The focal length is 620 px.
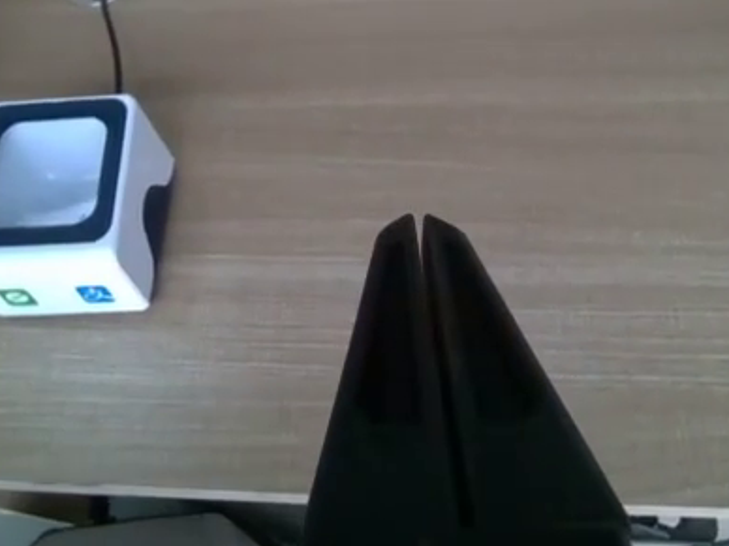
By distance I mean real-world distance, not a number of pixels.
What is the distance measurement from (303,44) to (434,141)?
0.130 meters

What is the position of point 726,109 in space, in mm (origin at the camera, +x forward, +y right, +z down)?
(397, 236, -107)

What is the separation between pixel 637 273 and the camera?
0.347 meters

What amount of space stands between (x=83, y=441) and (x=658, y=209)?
34.3 centimetres

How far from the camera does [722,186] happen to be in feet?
1.215

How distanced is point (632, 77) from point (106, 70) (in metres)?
0.366

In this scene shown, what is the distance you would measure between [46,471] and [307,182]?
0.210m

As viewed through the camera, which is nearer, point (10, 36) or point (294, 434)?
point (294, 434)

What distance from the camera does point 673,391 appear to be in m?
0.317

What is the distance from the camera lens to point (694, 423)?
31.0cm

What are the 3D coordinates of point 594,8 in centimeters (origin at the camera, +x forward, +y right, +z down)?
(45.2, 17.1, -19.7)

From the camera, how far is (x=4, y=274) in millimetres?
308

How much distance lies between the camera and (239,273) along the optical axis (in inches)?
13.65

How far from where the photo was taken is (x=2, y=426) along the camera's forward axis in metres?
0.305

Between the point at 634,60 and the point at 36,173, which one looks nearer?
the point at 36,173

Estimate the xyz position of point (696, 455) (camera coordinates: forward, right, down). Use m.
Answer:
(0.302, 0.164, 0.090)

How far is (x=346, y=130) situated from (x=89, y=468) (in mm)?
246

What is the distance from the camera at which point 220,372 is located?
12.55 inches

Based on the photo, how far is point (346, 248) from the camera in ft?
1.162

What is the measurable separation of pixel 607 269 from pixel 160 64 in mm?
330
